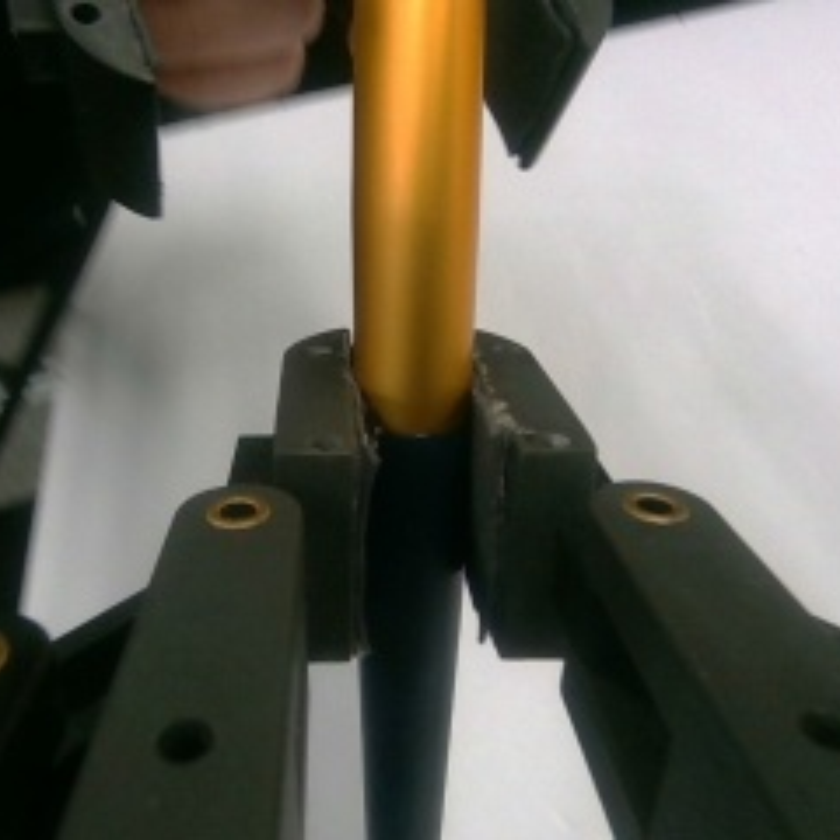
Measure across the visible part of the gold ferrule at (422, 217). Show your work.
Actual span ≈ 1.4 cm
Endpoints: (355, 217), (477, 217)
Span in pixels = 477 - 355 = 122 px
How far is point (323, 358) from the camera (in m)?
0.103
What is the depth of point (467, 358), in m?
0.094
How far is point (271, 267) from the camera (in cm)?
35.7
